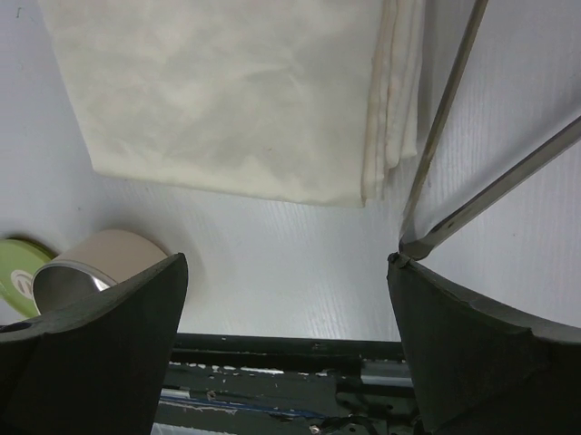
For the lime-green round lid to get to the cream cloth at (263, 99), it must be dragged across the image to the right.
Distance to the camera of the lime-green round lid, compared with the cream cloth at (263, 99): farther.
